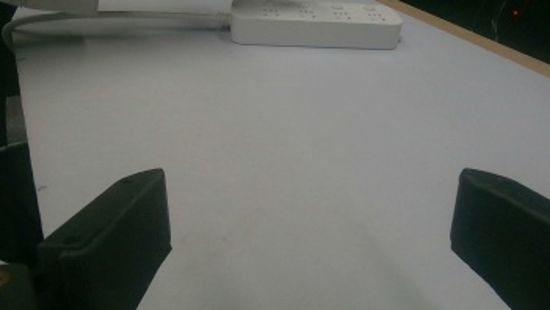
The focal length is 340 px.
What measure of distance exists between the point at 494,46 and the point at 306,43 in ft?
0.91

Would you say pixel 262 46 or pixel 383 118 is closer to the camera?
pixel 383 118

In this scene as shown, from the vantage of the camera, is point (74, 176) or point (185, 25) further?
point (185, 25)

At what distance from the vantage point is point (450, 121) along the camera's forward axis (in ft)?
1.00

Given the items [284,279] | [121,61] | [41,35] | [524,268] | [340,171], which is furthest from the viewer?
[41,35]

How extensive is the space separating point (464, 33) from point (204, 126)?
17.36 inches

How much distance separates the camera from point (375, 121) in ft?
0.97

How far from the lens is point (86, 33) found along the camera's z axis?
1.251 feet

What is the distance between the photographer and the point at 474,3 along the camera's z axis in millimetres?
1979

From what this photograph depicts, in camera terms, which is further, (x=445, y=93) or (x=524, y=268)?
(x=445, y=93)

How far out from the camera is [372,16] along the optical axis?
1.335 feet

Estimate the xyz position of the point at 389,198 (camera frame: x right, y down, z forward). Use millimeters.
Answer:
(77, 29, 228)

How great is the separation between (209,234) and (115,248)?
0.13 m

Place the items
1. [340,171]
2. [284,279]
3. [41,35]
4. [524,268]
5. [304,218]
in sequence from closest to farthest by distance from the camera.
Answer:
[524,268] → [284,279] → [304,218] → [340,171] → [41,35]

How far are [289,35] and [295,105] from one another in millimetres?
127

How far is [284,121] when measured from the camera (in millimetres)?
284

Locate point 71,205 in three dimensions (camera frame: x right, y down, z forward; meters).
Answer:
(-0.121, 0.030, 0.200)

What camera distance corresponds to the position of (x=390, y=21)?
40.0cm

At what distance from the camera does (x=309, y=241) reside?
19.6cm

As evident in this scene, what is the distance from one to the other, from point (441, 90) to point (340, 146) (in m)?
0.16

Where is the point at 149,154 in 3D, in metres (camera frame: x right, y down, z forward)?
(-0.088, 0.000, 0.240)

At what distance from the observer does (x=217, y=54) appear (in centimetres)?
36.9

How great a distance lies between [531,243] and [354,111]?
239mm
